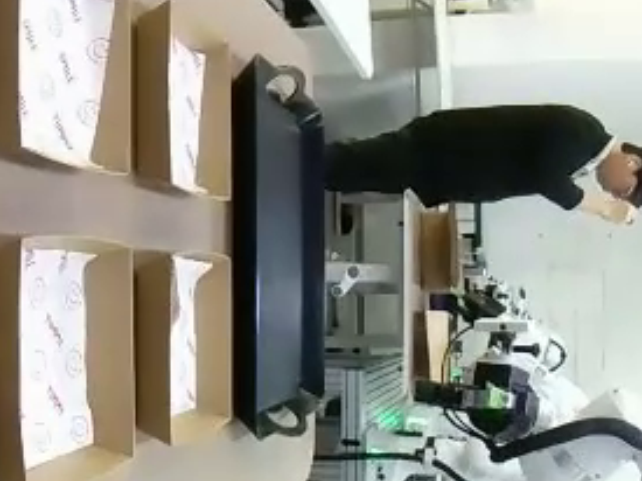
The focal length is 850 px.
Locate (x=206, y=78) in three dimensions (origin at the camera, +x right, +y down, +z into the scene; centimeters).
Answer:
(-10.0, -14.8, 75.3)

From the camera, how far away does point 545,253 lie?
14.320 ft

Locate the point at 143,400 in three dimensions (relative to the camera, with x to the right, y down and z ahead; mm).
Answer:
(-130, 118, 607)

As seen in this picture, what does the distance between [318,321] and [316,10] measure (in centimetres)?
61.3

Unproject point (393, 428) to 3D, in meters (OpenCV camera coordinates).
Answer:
(0.233, 0.576, 2.583)

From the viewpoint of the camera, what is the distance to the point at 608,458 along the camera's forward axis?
995 mm

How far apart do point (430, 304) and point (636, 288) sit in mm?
2094

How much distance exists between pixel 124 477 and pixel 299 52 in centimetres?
69.9

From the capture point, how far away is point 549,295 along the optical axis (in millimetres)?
4342

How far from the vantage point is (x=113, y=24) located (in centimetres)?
55.7

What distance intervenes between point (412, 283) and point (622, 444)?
5.051 ft

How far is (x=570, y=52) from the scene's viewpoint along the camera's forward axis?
3.910 metres

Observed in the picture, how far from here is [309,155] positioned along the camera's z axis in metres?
1.058

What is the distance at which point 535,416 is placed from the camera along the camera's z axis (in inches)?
39.91

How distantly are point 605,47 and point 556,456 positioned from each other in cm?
328.6

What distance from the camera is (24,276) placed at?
18.44 inches

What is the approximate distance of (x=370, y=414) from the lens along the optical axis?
2510 mm

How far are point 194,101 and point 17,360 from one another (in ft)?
1.210
